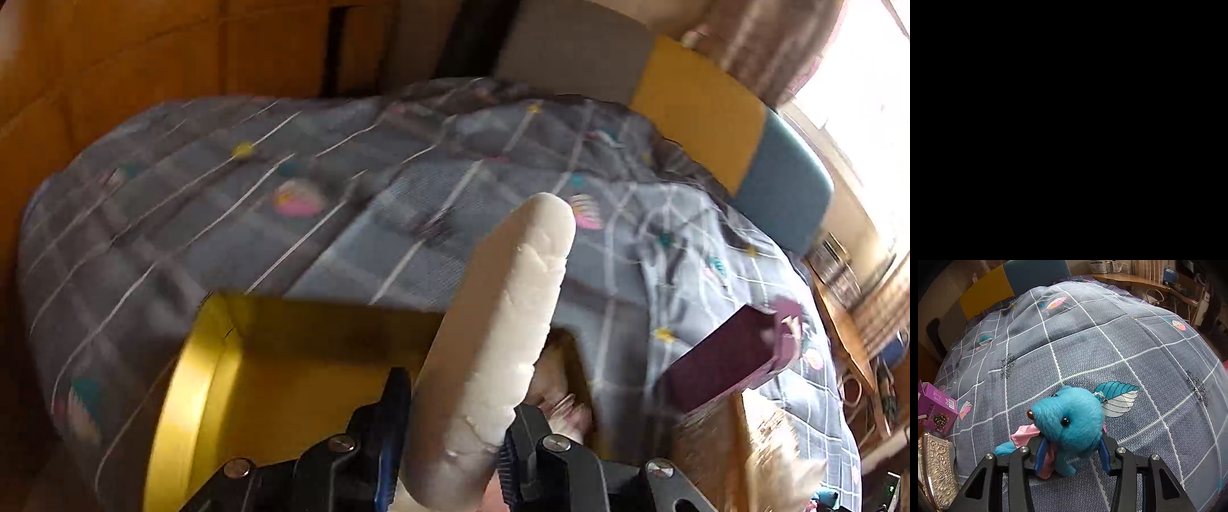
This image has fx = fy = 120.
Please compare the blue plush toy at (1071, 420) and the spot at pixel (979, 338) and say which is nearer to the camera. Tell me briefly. That's the blue plush toy at (1071, 420).
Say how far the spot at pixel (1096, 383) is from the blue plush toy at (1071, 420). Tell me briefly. Looks like 8.4 centimeters.
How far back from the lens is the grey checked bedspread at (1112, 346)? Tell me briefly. Maybe 18.6 centimeters.
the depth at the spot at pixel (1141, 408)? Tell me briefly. Around 13.5 centimeters.
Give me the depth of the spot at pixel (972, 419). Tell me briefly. Close to 18.0 centimeters.
